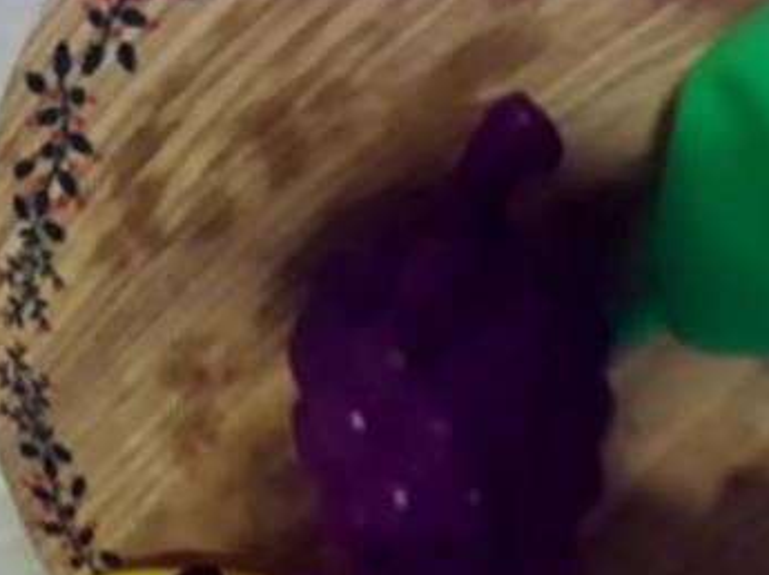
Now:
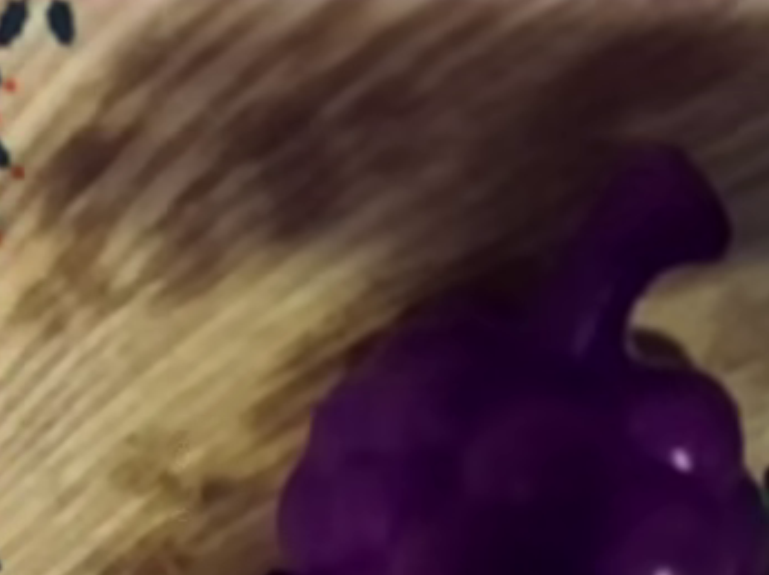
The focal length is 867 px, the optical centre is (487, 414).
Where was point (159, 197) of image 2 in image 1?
[193, 168]
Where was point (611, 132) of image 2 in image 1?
[472, 98]
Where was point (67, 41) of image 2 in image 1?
[131, 69]
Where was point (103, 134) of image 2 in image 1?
[156, 129]
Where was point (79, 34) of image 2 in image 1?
[138, 64]
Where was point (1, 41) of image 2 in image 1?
[86, 71]
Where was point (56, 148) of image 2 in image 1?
[124, 140]
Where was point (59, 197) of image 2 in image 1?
[126, 173]
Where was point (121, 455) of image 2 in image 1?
[166, 359]
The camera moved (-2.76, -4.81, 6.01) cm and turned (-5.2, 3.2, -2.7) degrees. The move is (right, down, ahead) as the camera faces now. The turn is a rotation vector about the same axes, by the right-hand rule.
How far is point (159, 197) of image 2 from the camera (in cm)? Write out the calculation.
Same point in image 1: (193, 168)
Lens distortion: too large to triangulate
Estimated depth ≈ 13.1 cm
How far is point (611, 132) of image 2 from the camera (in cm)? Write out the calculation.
Same point in image 1: (472, 98)
Lens distortion: too large to triangulate
Estimated depth ≈ 11.9 cm
